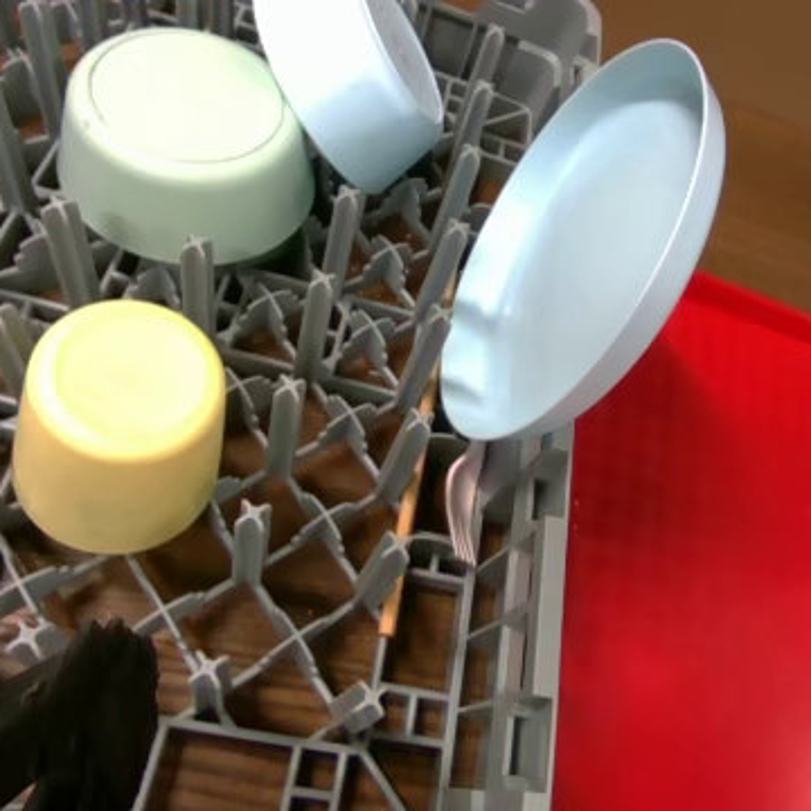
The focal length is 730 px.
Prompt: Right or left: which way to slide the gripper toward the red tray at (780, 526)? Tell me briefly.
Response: With the gripper as reference, the red tray at (780, 526) sits to the right.

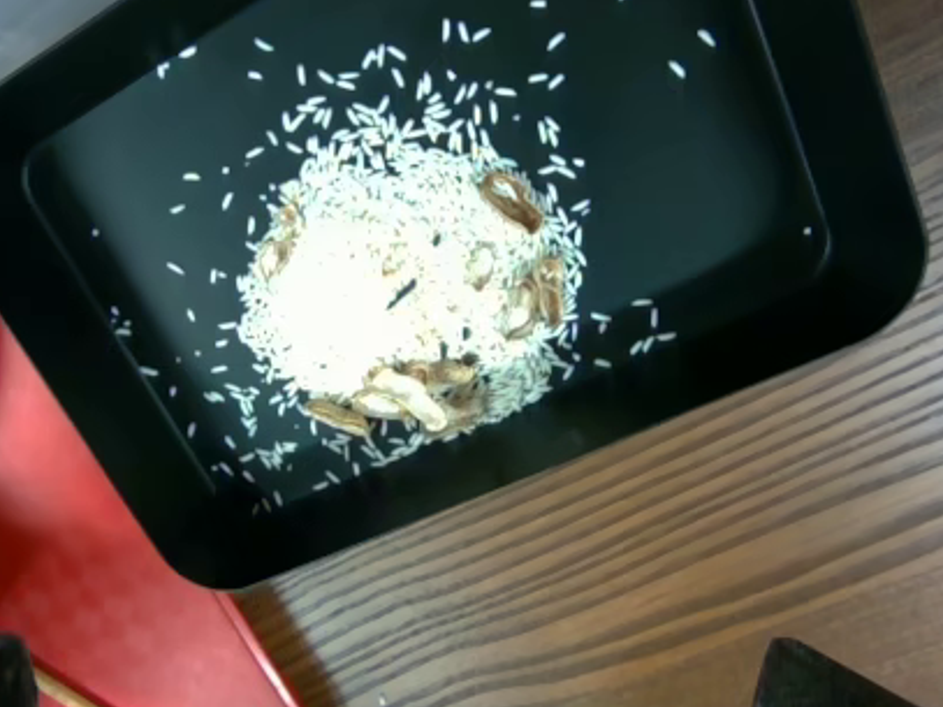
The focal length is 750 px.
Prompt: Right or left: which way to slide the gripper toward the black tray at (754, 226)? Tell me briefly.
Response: With the gripper as reference, the black tray at (754, 226) sits to the right.

